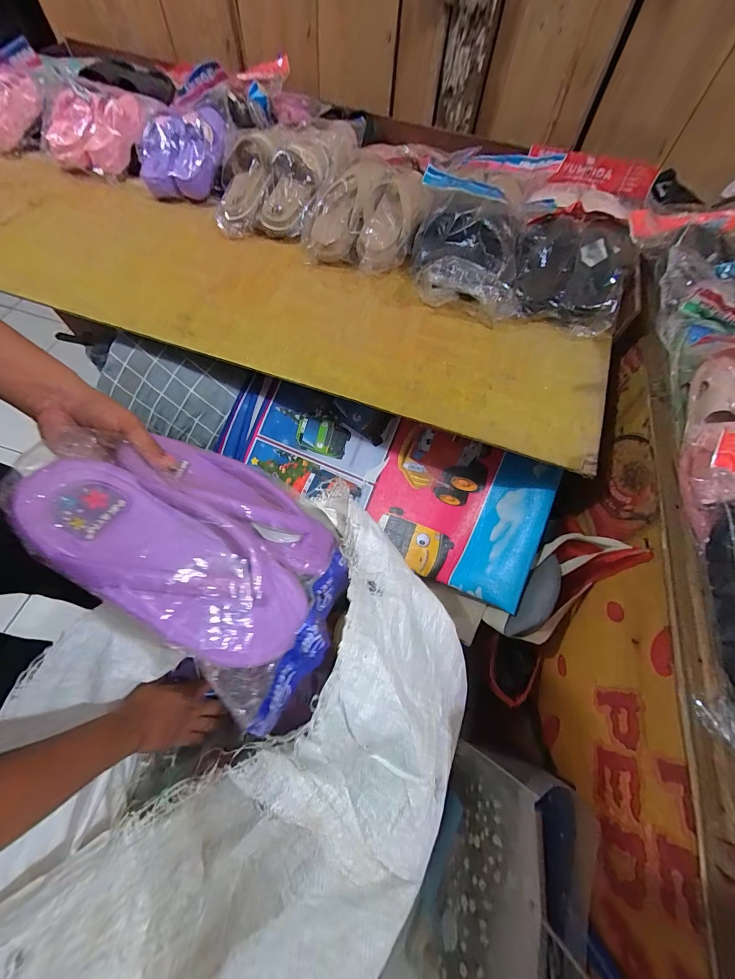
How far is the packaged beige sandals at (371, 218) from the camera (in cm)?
69.0
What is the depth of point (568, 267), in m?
0.61
